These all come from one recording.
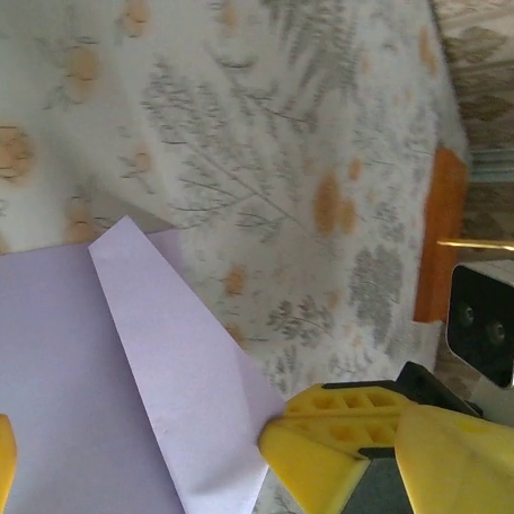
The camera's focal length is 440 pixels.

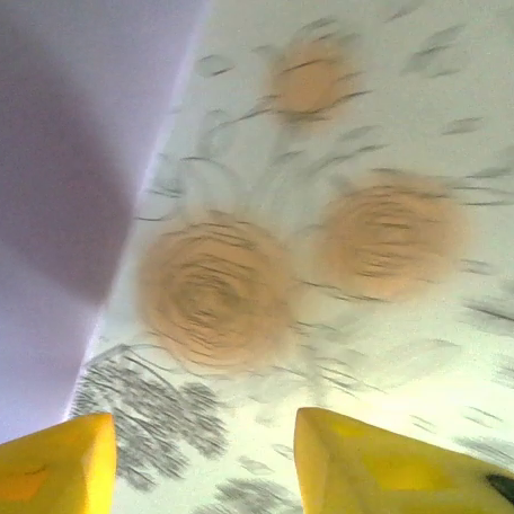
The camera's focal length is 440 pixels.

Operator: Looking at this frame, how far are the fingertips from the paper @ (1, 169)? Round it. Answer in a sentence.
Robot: The gap is 3 in.
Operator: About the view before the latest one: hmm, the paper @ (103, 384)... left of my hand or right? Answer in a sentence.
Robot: The answer is left.
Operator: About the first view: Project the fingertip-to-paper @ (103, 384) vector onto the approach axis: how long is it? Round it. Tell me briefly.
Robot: Roughly 3 in.
